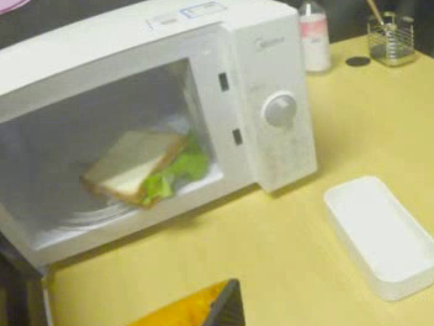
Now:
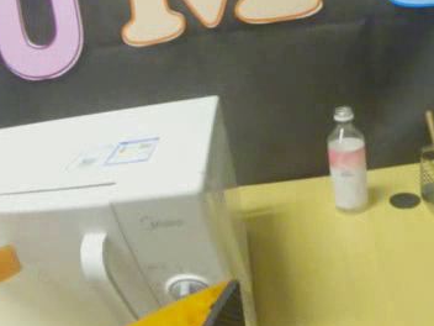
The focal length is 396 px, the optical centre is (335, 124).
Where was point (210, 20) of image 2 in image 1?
out of view
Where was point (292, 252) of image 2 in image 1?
hidden
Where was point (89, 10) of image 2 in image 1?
out of view
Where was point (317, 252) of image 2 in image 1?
[312, 102]
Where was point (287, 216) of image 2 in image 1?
hidden
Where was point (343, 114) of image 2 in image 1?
out of view
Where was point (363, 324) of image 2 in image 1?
[378, 136]
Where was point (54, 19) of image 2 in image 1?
out of view
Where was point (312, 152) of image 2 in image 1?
hidden
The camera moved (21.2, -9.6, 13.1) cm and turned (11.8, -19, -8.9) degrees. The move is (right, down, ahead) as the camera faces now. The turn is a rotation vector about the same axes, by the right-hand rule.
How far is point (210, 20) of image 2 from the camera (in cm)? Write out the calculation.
In image 1: out of view, so can't triangulate
Depth by eye: about 62.4 cm
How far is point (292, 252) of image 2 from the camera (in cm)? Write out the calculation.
In image 1: hidden, so can't triangulate
Depth by eye: about 54.7 cm
